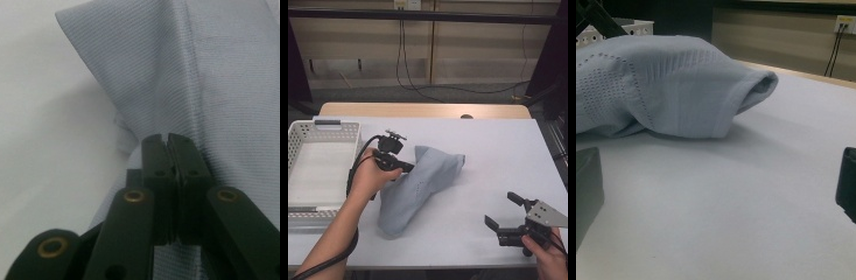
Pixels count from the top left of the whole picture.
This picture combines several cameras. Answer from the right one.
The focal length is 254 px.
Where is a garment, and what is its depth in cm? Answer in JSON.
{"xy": [625, 92], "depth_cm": 24.5}
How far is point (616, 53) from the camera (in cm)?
23.7
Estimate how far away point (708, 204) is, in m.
0.195
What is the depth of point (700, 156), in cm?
24.9
